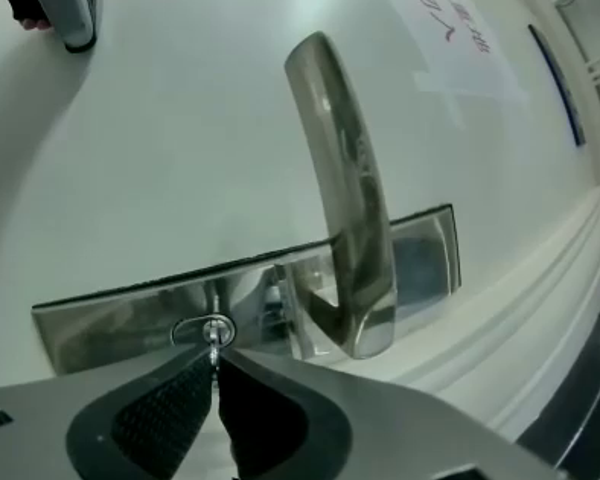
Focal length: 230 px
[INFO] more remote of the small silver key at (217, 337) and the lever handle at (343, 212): the small silver key
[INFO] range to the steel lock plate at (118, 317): 0.10 m
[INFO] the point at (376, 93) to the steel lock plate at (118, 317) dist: 0.24 m
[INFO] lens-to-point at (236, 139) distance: 0.13 m
